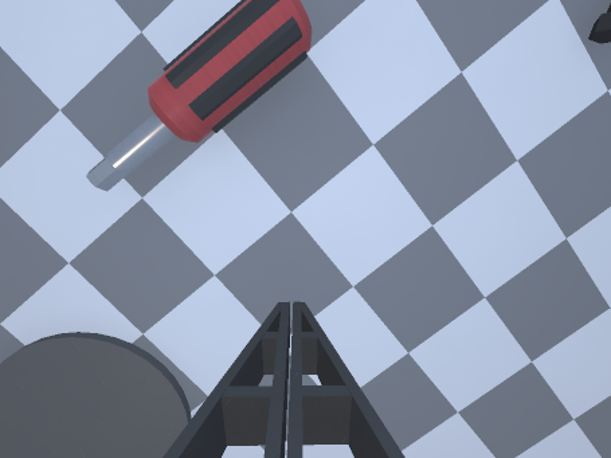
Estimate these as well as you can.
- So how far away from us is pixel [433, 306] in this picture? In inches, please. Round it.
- Roughly 5 inches from the viewpoint.
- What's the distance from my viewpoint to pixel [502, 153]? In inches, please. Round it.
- Roughly 4 inches.
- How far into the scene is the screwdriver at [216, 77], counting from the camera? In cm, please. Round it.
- 8 centimetres.
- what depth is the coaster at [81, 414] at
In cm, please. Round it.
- The camera is 12 centimetres from the coaster at [81, 414].
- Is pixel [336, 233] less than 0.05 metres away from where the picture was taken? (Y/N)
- N
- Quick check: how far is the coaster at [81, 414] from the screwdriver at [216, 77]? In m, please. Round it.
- approx 0.15 metres
